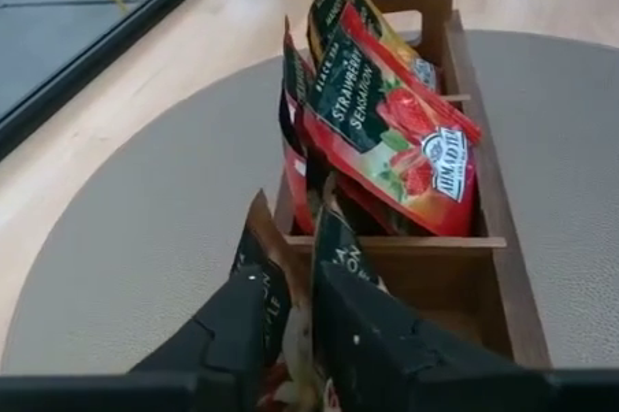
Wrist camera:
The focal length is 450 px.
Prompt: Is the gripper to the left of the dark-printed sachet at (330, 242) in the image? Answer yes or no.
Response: Yes

